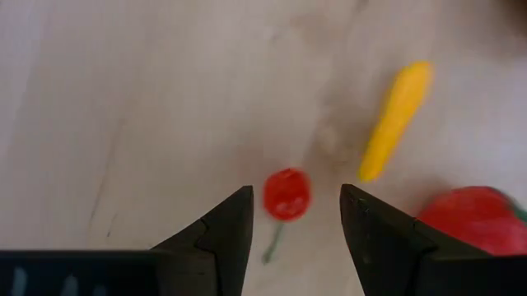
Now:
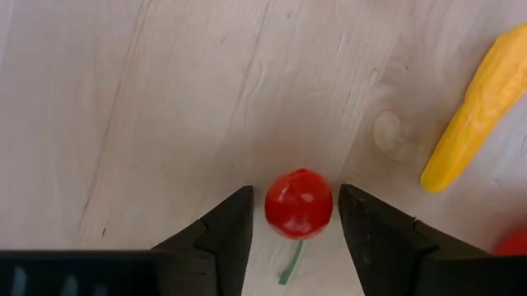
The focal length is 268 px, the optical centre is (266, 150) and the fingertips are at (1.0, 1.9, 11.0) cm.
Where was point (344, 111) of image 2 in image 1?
[300, 126]
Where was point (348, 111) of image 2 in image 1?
[303, 126]
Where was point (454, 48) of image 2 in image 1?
[369, 78]
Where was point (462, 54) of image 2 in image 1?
[374, 82]
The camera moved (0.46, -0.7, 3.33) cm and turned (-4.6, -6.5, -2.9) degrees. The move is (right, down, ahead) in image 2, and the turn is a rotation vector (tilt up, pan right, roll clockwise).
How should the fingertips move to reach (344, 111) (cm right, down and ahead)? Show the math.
Match in image 1: (300, 126)
Lens distortion: small
Without the rotation = (300, 126) rotated by (4.6, 6.5, 2.9) degrees = (334, 106)
Parallax in x = 334 - 344 = -10 px
Pixels from centre = 334 - 266 = 68 px
Depth = (focal length × move right - pixels from centre × move ahead) / parallax = (268 × 0.46 - 68 × 3.33) / (-10) = (123.28 - 226.44) / (-10) = -103.16 / (-10) = 10.3 cm
Right of the camera = (x - centre x) × depth / focal length = (344 - 266) × 10.3 / 268 = 3.0 cm
Down from the camera = (y - centre y) × depth / focal length = (111 - 150) × 10.3 / 268 = -1.5 cm
Offset = (right, down, depth) - fingertips = (3.0, -1.5, 10.3) - (1.0, 1.9, 11.0) = (2.0, -3.4, -0.7) cm
Is that point where the fingertips would close? no
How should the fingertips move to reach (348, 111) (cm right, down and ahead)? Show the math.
Match in image 1: (303, 126)
Lens distortion: small
Without the rotation = (303, 126) rotated by (4.6, 6.5, 2.9) degrees = (337, 106)
Parallax in x = 337 - 348 = -11 px
Pixels from centre = 337 - 266 = 71 px
Depth = (focal length × move right - pixels from centre × move ahead) / parallax = (268 × 0.46 - 71 × 3.33) / (-11) = (123.28 - 236.43) / (-11) = -113.15 / (-11) = 10.3 cm
Right of the camera = (x - centre x) × depth / focal length = (348 - 266) × 10.3 / 268 = 3.2 cm
Down from the camera = (y - centre y) × depth / focal length = (111 - 150) × 10.3 / 268 = -1.5 cm
Offset = (right, down, depth) - fingertips = (3.2, -1.5, 10.3) - (1.0, 1.9, 11.0) = (2.2, -3.4, -0.7) cm
Is that point where the fingertips would close? no
